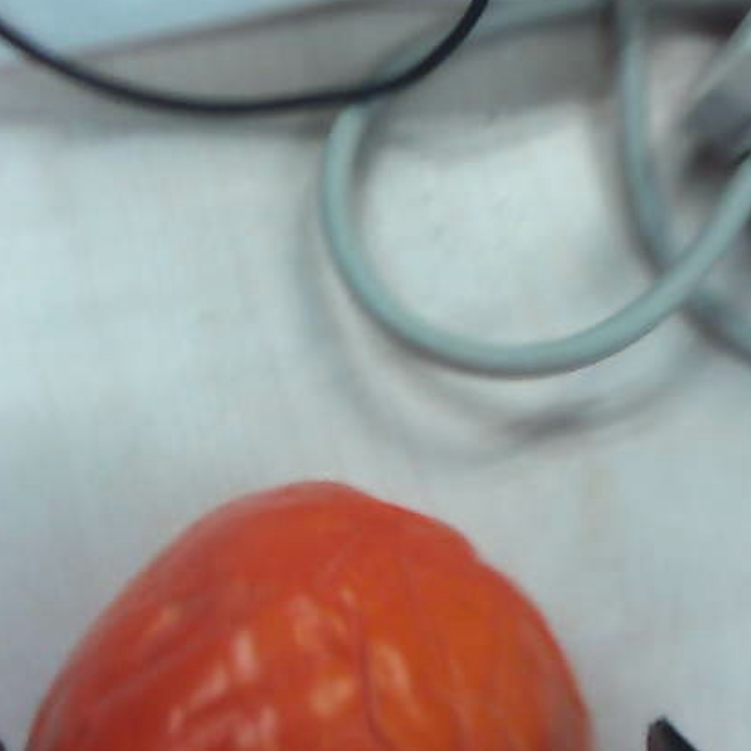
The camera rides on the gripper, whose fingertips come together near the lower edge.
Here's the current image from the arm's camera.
Measure how far the orange near (x=309, y=675) is from the gripper's fingertips. -> about 0.5in
